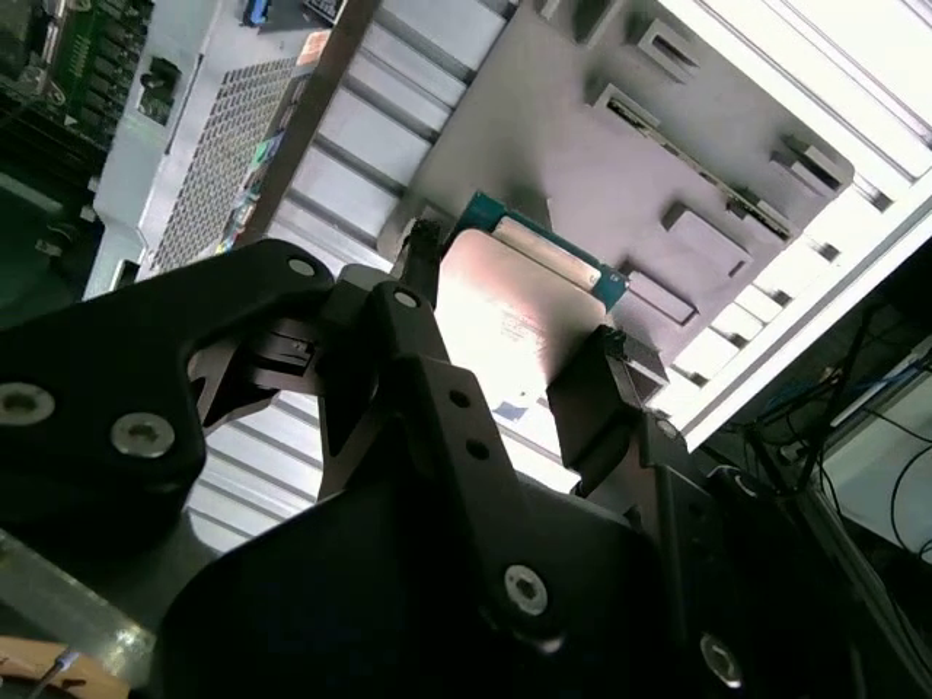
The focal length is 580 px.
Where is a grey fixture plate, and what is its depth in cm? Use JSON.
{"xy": [535, 139], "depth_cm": 33.9}
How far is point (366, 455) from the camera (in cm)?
9.3
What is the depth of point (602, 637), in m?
0.067
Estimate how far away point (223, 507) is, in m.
0.515
